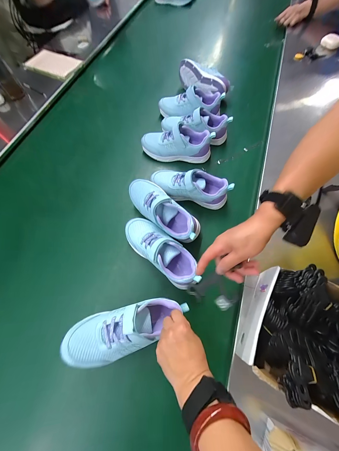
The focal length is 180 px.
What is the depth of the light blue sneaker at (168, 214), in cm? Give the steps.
Edge pixels: (130, 183), (195, 239)
Real size parallel to the image plane ≈ 20.6 cm
Size in the image = √((195 - 130)² + (239 - 183)²) = 86 px
Depth = focal length × real size / size in the image = 180 × 20.6 / 86 = 43.1 cm
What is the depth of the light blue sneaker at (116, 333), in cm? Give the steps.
Edge pixels: (59, 355), (187, 307)
Real size parallel to the image plane ≈ 24.4 cm
Size in the image = √((187 - 59)² + (355 - 307)²) = 137 px
Depth = focal length × real size / size in the image = 180 × 24.4 / 137 = 32.1 cm
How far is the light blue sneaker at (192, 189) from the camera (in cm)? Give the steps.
Edge pixels: (150, 176), (227, 195)
Real size parallel to the image plane ≈ 21.2 cm
Size in the image = √((227 - 150)² + (195 - 176)²) = 79 px
Depth = focal length × real size / size in the image = 180 × 21.2 / 79 = 48.3 cm
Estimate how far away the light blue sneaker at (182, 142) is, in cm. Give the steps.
Edge pixels: (141, 141), (210, 143)
Real size parallel to the image plane ≈ 20.8 cm
Size in the image = √((210 - 141)² + (143 - 141)²) = 69 px
Depth = focal length × real size / size in the image = 180 × 20.8 / 69 = 54.3 cm
